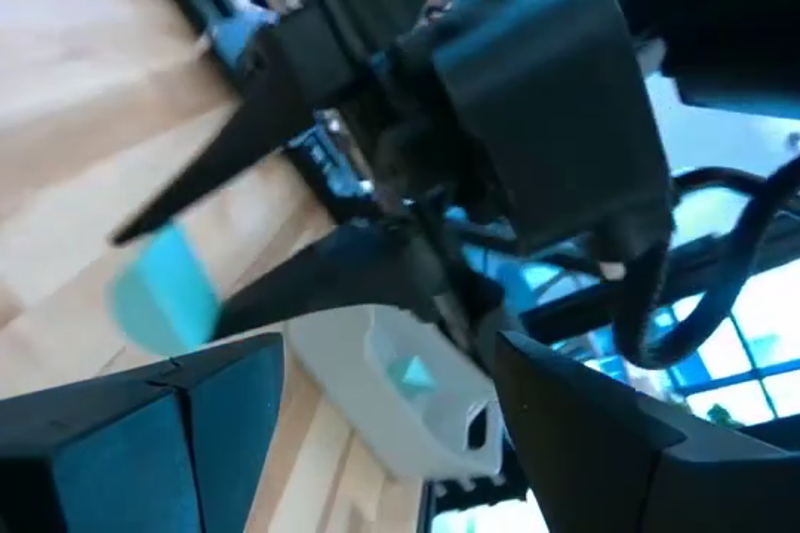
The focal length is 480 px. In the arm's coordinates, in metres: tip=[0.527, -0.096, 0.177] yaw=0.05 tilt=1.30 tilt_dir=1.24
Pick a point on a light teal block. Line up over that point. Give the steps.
Light teal block: at (166, 305)
Spot straight below the gripper: (11, 504)
Error right in the picture ≈ -0.024 m (measured in the arm's xy plane; from this camera angle, the point appears right of the landing spot)
Error up in the picture ≈ 0.028 m
Picture right, in the arm's axes = (cos(yaw), sin(yaw)) = (cos(0.05), sin(0.05)) = (0.999, 0.050)
Picture up, in the arm's axes = (-sin(yaw), cos(yaw)) = (-0.050, 0.999)
Move = error right × picture right + error up × picture up = -0.024 × (0.999, 0.050) + 0.028 × (-0.050, 0.999) = (-0.025, 0.027) m
Target = tip + move = (0.527, -0.096) + (-0.025, 0.027) = (0.502, -0.069) m
Distance to move = √((-0.025)² + 0.027²) = 0.037 m
Lined up before the move (within 0.02 m)? 0.037 ≥ 0.02, so no
